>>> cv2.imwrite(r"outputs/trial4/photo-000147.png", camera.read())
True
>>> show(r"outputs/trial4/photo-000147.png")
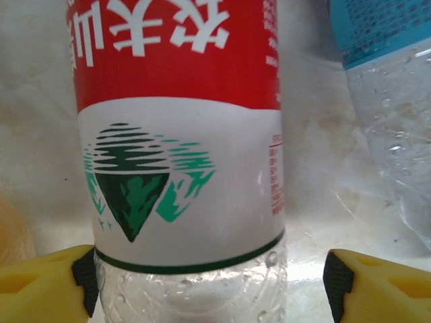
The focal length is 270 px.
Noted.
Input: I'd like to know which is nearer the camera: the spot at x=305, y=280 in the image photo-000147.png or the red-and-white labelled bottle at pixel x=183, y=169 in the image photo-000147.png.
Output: red-and-white labelled bottle at pixel x=183, y=169 in the image photo-000147.png
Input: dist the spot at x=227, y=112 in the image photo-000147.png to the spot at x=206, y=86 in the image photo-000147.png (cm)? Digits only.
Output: 0.8
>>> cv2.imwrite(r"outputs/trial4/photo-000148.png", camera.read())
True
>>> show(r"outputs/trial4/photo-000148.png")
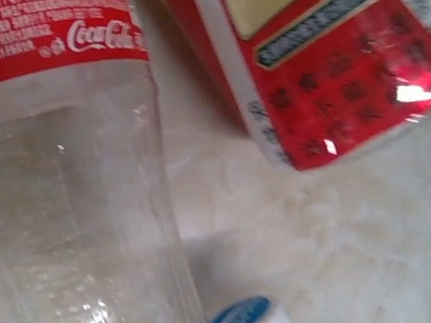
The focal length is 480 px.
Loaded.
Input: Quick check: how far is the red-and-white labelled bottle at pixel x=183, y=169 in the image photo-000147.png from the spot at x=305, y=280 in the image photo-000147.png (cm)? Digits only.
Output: 10.3
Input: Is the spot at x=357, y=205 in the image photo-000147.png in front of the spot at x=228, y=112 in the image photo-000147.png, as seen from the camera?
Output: No
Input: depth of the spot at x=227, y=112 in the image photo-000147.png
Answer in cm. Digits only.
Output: 6.3
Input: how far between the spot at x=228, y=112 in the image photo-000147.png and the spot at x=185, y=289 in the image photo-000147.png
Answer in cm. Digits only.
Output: 4.6
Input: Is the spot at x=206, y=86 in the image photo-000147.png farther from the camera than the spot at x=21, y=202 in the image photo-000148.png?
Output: No
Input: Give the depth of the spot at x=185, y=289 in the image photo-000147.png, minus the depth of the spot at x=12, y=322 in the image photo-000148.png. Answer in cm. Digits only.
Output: -6.8
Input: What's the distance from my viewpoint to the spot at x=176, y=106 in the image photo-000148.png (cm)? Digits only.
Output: 18.0
